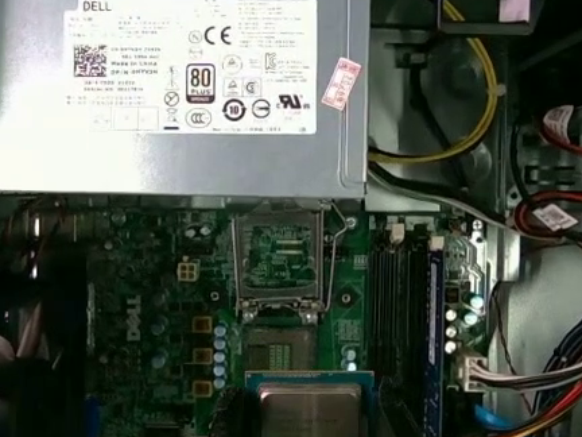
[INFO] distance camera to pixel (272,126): 6.4 inches
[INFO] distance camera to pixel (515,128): 9.8 inches
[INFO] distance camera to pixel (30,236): 10.4 inches
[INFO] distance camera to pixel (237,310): 12.0 inches
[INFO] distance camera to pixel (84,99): 6.3 inches
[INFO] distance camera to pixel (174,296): 12.0 inches
